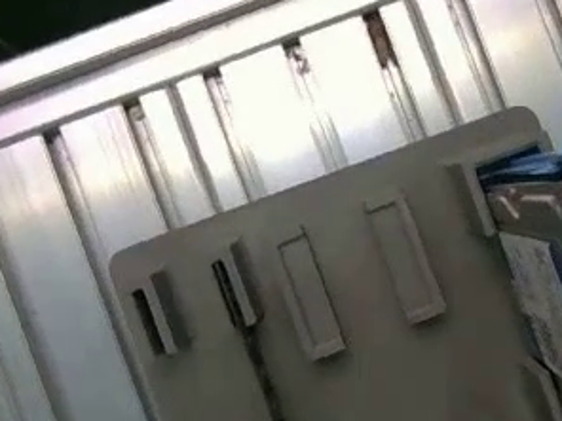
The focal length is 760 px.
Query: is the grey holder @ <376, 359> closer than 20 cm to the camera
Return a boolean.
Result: False
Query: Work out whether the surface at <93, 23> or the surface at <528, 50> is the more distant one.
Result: The surface at <93, 23>
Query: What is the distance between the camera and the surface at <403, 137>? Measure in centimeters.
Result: 34.6 cm
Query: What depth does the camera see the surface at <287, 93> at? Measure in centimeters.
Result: 35.1 cm
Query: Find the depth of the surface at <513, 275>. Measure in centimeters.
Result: 30.9 cm
